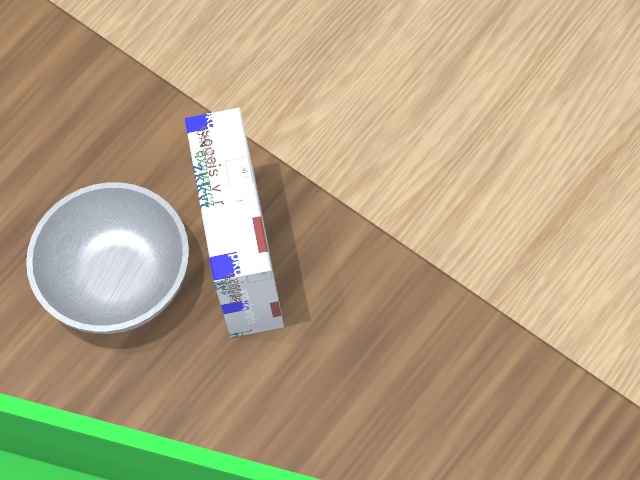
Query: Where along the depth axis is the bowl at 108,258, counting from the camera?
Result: Approximately 33.4in
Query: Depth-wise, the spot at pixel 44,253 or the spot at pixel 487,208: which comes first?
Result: The spot at pixel 44,253
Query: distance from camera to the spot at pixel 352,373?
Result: Approximately 32.3in
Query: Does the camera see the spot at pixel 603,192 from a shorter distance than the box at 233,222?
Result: No
